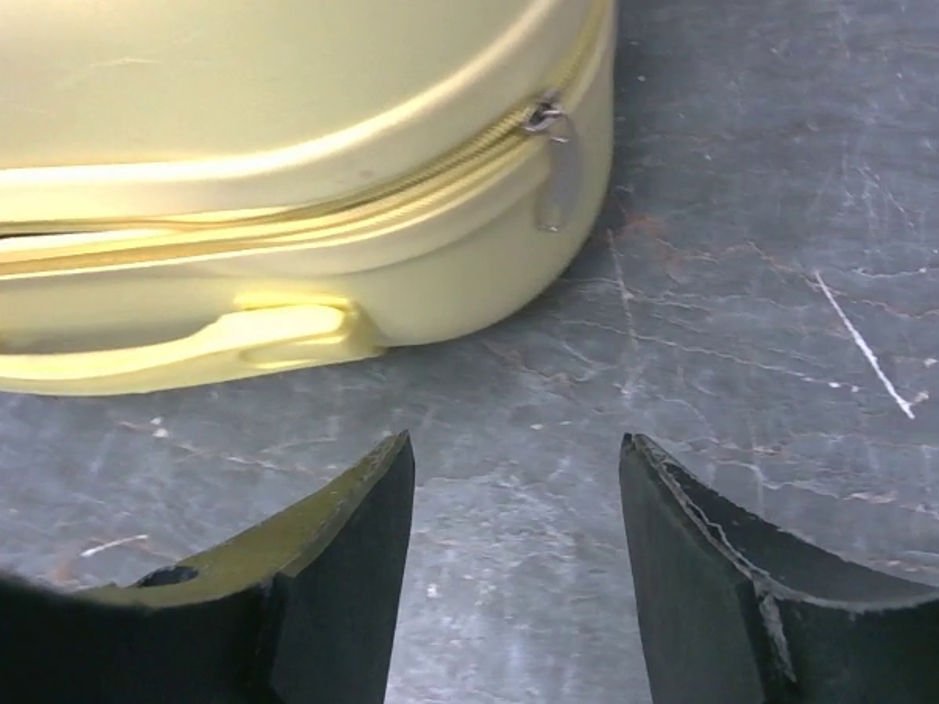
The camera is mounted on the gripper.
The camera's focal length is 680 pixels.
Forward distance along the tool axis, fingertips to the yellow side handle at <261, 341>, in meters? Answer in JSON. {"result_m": 0.069}
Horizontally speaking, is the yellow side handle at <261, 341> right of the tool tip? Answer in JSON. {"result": false}
